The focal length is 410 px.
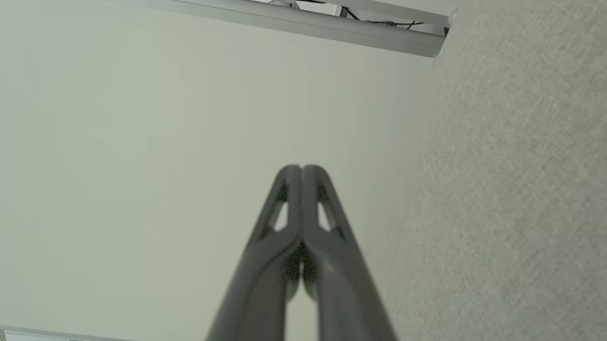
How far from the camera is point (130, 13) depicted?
0.642m

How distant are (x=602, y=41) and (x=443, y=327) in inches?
7.53

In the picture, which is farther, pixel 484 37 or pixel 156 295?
pixel 156 295

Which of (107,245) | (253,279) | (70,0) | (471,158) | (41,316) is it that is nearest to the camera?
(253,279)

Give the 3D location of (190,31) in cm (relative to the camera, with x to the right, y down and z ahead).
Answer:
(-18.2, -22.5, 66.0)

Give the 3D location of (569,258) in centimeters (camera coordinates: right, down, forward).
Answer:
(11.4, 3.8, 17.7)

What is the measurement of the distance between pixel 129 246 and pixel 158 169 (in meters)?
0.241

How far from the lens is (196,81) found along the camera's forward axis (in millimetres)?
710

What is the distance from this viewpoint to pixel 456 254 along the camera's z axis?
0.271 meters

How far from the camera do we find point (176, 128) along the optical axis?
0.765 m

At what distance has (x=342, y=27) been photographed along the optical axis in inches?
25.77

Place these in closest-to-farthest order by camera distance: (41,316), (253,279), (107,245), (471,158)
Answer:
(253,279)
(471,158)
(107,245)
(41,316)

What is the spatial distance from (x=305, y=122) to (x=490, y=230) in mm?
546

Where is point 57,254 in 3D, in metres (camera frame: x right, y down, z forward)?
(-0.569, 0.192, 0.957)

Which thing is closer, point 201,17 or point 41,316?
point 201,17

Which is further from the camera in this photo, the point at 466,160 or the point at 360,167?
the point at 360,167

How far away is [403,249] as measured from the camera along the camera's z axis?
366mm

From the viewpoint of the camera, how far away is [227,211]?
2.902ft

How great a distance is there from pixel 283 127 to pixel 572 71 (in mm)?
598

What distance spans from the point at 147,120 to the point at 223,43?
0.694ft

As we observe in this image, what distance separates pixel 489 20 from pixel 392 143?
496 millimetres

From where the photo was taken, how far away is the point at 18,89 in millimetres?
715

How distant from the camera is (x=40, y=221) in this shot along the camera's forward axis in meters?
0.896
